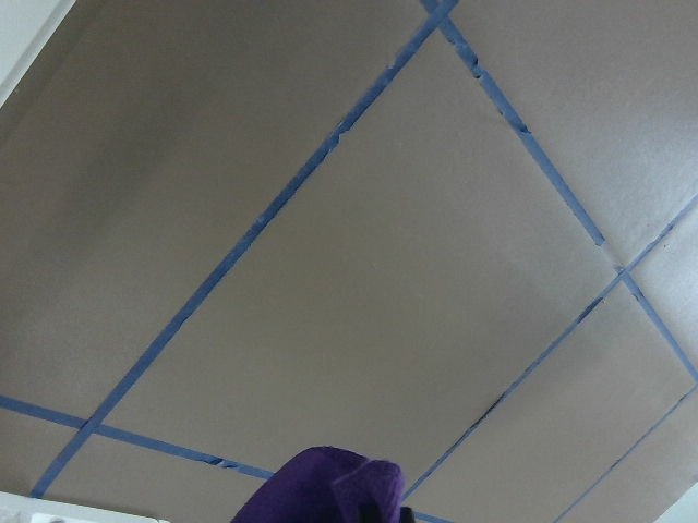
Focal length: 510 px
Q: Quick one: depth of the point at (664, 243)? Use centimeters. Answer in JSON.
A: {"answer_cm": 59.2}
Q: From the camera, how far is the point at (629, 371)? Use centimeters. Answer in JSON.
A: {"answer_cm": 71.3}
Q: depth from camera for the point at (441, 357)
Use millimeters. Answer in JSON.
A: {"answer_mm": 527}
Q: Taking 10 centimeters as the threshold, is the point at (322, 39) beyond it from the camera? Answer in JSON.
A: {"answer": true}
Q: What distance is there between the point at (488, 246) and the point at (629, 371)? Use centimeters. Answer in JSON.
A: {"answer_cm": 39.4}
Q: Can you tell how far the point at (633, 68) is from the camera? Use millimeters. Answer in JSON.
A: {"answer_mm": 439}
